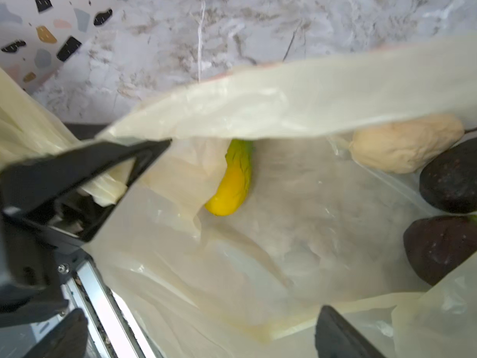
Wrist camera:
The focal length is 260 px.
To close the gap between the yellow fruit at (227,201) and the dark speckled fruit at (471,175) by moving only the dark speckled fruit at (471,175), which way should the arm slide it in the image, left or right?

left

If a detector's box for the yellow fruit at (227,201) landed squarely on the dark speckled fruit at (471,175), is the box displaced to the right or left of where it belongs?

right

